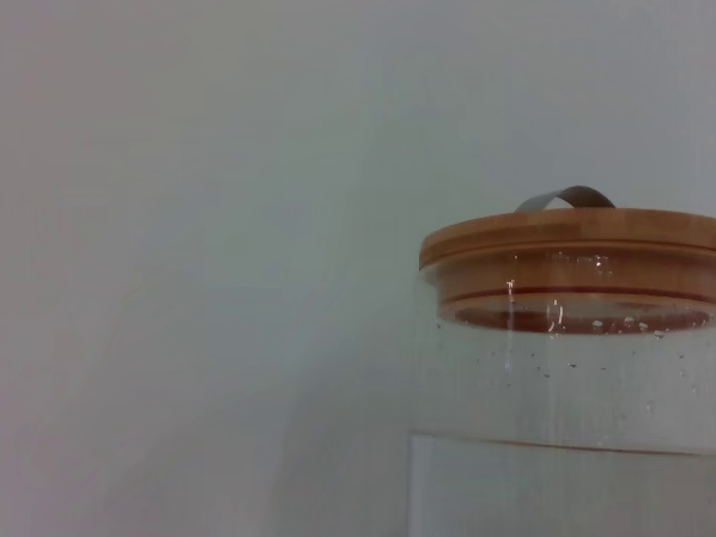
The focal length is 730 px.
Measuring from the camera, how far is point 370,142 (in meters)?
0.460

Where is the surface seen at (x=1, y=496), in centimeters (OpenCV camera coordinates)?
(-18.6, 12.0, 38.4)

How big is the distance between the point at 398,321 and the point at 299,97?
0.153 meters

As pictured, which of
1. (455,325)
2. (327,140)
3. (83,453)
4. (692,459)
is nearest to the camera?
(692,459)

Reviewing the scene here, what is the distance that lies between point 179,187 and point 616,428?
27.6cm

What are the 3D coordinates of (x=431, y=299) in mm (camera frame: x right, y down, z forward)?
(35, 15, 349)

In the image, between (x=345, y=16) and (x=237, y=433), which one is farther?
(x=345, y=16)

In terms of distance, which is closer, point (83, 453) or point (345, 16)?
point (83, 453)

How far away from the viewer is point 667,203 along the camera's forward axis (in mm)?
489

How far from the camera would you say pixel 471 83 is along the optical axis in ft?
1.573

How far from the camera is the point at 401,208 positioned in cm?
45.5

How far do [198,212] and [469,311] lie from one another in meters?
0.191

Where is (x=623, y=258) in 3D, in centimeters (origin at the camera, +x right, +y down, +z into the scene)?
(9.9, -0.4, 27.7)

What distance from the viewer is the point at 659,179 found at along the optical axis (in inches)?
19.30

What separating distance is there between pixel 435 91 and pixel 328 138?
0.078 metres

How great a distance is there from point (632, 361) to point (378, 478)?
185mm

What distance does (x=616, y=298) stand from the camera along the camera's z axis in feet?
0.919

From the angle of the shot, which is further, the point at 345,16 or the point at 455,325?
the point at 345,16

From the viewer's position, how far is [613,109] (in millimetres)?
494

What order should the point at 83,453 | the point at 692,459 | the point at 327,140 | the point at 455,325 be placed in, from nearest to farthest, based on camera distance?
1. the point at 692,459
2. the point at 455,325
3. the point at 83,453
4. the point at 327,140

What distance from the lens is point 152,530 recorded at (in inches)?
15.49

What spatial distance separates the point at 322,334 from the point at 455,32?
220 mm

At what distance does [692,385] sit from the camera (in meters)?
0.295
